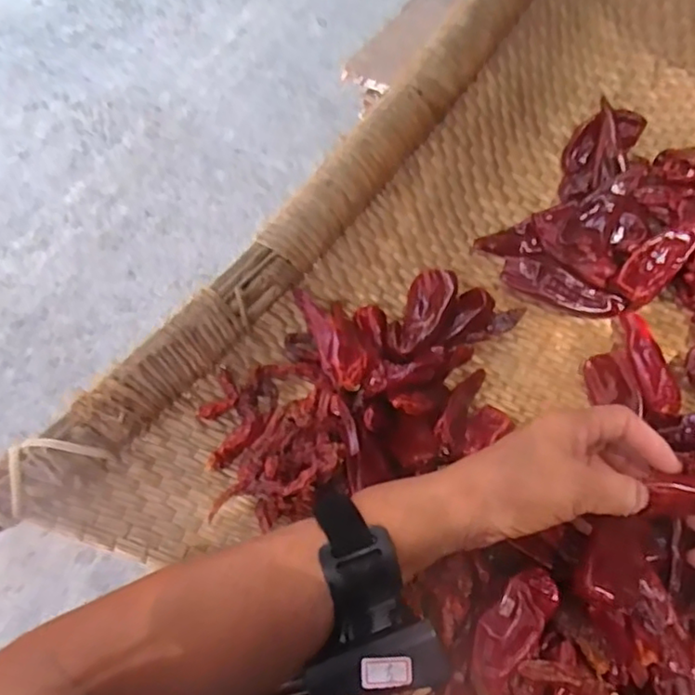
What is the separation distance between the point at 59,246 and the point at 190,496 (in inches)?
35.08

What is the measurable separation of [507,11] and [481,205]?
0.490ft

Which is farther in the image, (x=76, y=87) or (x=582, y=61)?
(x=76, y=87)

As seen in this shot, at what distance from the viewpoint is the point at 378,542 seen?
30.9 cm

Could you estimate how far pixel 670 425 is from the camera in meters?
0.403

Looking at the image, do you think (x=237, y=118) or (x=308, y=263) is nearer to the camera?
(x=308, y=263)

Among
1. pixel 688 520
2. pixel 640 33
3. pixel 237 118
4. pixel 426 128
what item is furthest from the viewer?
pixel 237 118

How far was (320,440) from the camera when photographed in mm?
414

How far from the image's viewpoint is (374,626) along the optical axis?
315 mm

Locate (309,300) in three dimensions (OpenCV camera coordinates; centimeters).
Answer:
(-2.6, -3.4, 45.4)

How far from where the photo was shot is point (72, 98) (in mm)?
1376

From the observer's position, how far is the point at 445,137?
19.38 inches

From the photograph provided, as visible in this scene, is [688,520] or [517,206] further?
[517,206]

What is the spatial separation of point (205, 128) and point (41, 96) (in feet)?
1.223

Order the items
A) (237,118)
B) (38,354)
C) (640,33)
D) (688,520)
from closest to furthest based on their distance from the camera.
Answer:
(688,520) → (640,33) → (38,354) → (237,118)

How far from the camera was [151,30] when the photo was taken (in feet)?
4.917

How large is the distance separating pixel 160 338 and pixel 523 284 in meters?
0.265

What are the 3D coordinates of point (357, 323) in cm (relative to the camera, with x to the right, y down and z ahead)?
(0.8, -1.7, 46.3)

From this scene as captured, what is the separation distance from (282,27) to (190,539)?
1.432 m

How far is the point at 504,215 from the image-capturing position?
20.33 inches

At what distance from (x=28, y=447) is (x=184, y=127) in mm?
1085

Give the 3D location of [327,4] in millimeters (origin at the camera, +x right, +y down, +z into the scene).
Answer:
(-46, -852, 1566)

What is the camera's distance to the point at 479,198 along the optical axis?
1.682 ft
